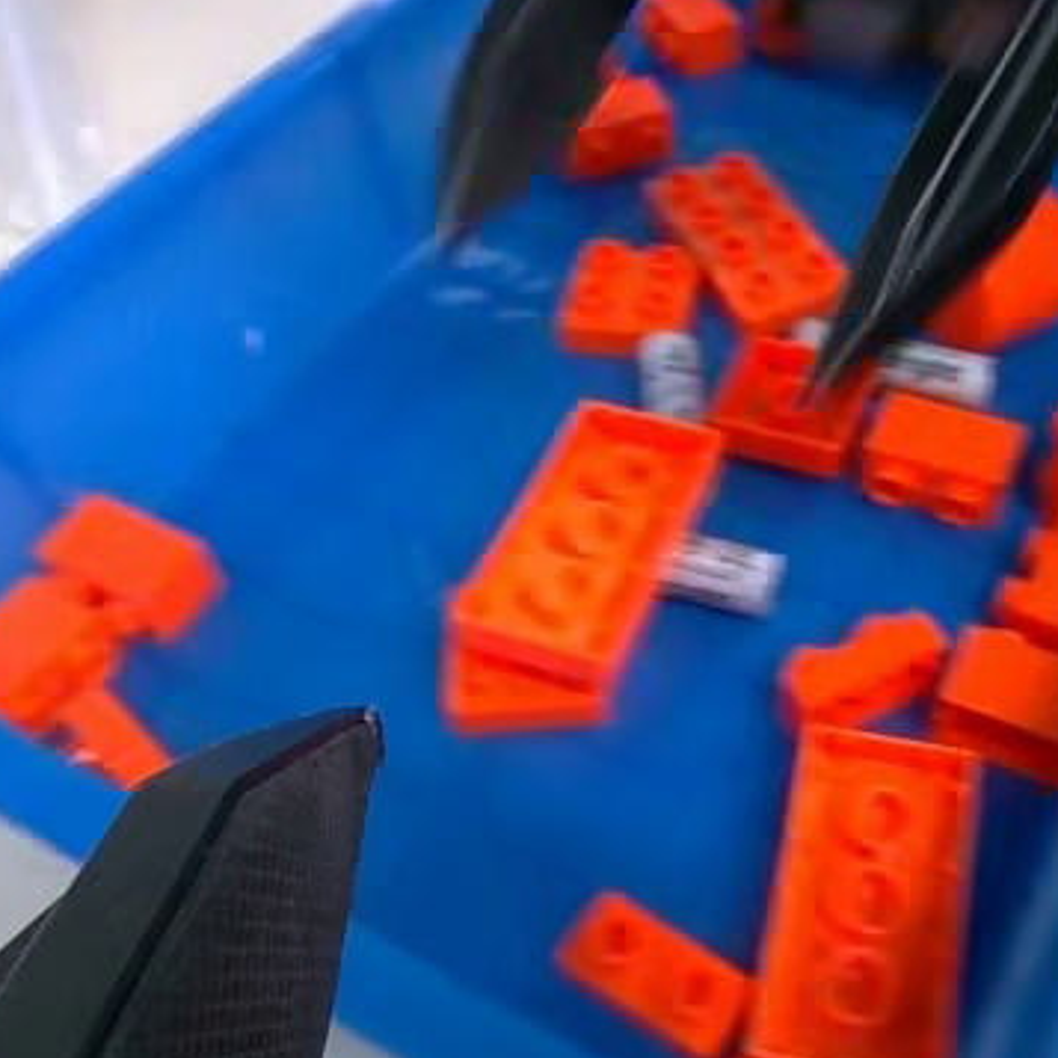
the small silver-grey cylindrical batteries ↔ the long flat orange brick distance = 29mm.
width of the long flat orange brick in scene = 31mm.
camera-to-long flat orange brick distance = 228mm.
